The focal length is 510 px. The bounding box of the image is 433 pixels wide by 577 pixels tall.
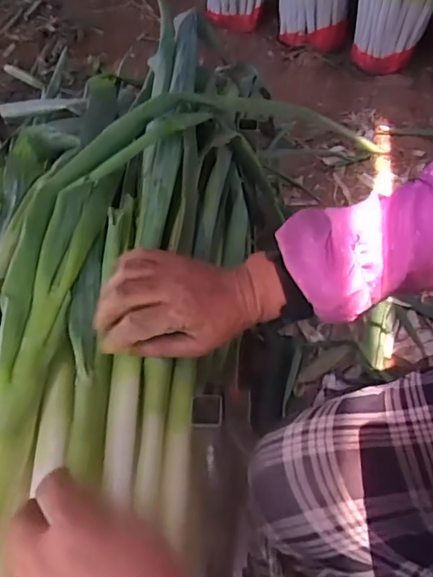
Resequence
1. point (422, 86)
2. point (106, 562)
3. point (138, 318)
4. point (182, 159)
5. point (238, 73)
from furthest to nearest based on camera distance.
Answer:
point (422, 86) > point (238, 73) > point (182, 159) > point (138, 318) > point (106, 562)

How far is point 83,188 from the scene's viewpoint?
0.502 m

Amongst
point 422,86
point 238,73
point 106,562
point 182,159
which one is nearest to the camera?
point 106,562

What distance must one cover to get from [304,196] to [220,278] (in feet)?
2.665

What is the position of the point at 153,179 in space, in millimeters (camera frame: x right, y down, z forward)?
(-62, -108, 503)

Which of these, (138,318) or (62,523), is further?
(138,318)

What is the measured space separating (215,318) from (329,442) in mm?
125

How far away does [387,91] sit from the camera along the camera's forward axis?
1447mm

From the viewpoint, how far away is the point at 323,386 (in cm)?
92.1

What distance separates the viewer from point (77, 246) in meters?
0.499

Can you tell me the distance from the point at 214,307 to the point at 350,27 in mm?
1580

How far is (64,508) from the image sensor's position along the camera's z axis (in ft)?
1.252

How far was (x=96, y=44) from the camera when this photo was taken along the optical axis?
5.421 ft

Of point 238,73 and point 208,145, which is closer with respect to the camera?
point 208,145

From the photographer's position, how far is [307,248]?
1.401ft

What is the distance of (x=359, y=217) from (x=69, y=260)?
266mm

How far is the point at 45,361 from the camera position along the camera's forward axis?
45.9 centimetres

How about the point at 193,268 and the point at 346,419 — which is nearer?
the point at 346,419

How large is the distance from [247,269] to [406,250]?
137mm

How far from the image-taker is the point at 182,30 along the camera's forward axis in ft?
1.995

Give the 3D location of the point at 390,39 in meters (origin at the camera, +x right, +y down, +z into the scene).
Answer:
(0.574, -0.823, 1.537)

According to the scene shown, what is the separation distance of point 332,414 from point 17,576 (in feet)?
0.775

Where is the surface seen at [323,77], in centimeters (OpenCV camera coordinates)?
(32.7, -65.0, 147.0)
